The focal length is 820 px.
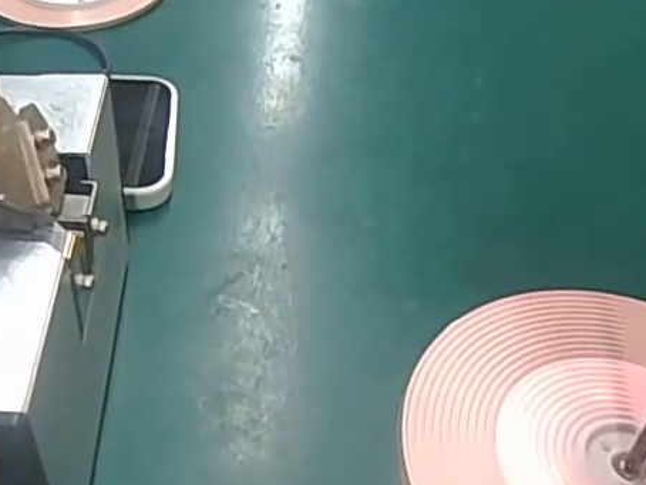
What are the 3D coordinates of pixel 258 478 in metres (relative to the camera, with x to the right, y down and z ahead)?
(-0.019, 0.070, 0.246)

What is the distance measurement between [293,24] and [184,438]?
0.814 ft

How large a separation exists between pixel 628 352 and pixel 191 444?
12.4cm

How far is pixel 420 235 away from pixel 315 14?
0.542 ft

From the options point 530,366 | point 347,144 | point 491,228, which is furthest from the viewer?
point 347,144

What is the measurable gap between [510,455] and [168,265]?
14.6cm

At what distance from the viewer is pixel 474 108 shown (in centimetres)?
38.6

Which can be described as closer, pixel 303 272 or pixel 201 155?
pixel 303 272

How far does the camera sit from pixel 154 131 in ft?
1.10

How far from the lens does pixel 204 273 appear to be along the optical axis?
0.30 metres

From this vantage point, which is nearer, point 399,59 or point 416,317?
point 416,317

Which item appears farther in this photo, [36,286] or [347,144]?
[347,144]

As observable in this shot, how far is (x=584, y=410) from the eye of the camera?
217 millimetres

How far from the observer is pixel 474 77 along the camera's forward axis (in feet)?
1.32

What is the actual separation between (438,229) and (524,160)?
0.06 metres

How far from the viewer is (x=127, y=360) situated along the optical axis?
26.5 centimetres

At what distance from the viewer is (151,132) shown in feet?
1.10

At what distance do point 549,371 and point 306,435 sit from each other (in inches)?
2.99

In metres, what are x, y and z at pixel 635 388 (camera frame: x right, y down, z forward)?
(0.077, 0.037, 0.222)

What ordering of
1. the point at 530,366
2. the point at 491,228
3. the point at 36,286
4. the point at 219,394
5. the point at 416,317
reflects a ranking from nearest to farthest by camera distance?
the point at 36,286
the point at 530,366
the point at 219,394
the point at 416,317
the point at 491,228

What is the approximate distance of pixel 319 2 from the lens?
1.455ft

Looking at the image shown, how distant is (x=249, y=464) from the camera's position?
0.25 meters

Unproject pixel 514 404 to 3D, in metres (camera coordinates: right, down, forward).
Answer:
(0.047, 0.040, 0.216)
